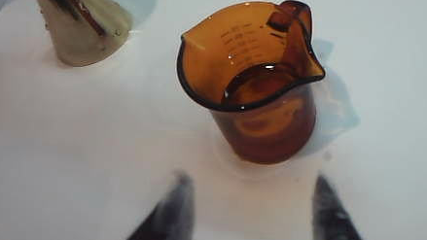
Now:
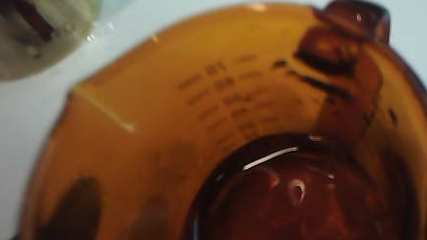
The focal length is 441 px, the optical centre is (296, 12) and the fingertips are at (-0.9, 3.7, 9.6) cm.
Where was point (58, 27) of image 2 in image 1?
[112, 33]
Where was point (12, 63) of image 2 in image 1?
[89, 54]
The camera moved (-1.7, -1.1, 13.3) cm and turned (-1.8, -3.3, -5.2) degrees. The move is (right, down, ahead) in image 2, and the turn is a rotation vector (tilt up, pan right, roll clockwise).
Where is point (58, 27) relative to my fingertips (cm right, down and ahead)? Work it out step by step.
Same point in image 1: (112, 33)
Lens distortion: small
With the camera's turn undone = (112, 33) rotated by (1.8, 3.3, 5.2) degrees = (141, 4)
Shift in x = 141 − 58 = 83 px
Pixels from centre = 141 − 296 = -155 px
Depth = (focal length × move right − pixels from centre × move ahead) ÷ shift = (441 × (-1.7) − (-155) × 13.3) ÷ 83 = (-749.7 − (-2061.5)) ÷ 83 = 1311.8 ÷ 83 = 15.8 cm
Right of the camera = (x − centre x) × depth ÷ focal length = (58 − 296) × 15.8 ÷ 441 = -8.5 cm
Down from the camera = (y − centre y) × depth ÷ focal length = (27 − 12) × 15.8 ÷ 441 = 0.5 cm
From the fingertips = (right, down, depth) − fingertips = (-8.5, 0.5, 15.8) − (-0.9, 3.7, 9.6) = (-7.6, -3.2, 6.2) cm
If I closed now, would that point be between the fingertips? no
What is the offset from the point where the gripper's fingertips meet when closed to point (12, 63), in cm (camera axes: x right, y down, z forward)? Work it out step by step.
Same point in image 1: (89, 54)
Lens distortion: small
With the camera's turn undone = (89, 54) rotated by (1.8, 3.3, 5.2) degrees = (117, 22)
Shift in x = 117 − 12 = 105 px
Pixels from centre = 117 − 296 = -179 px
Depth = (focal length × move right − pixels from centre × move ahead) ÷ shift = (441 × (-1.7) − (-179) × 13.3) ÷ 105 = (-749.7 − (-2380.7)) ÷ 105 = 1631 ÷ 105 = 15.5 cm
Right of the camera = (x − centre x) × depth ÷ focal length = (12 − 296) × 15.5 ÷ 441 = -10.0 cm
Down from the camera = (y − centre y) × depth ÷ focal length = (63 − 12) × 15.5 ÷ 441 = 1.8 cm
From the fingertips = (right, down, depth) − fingertips = (-10.0, 1.8, 15.5) − (-0.9, 3.7, 9.6) = (-9.1, -1.9, 5.9) cm
If I closed now, would that point be between the fingertips? no
